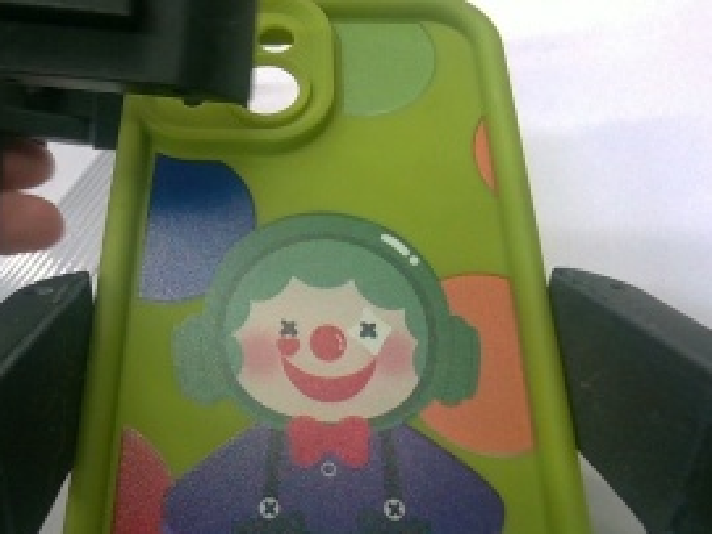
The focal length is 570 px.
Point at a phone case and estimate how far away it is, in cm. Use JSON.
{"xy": [327, 482], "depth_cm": 7.5}
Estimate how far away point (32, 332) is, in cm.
6.9
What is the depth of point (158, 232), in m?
0.09
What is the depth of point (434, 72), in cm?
10.2
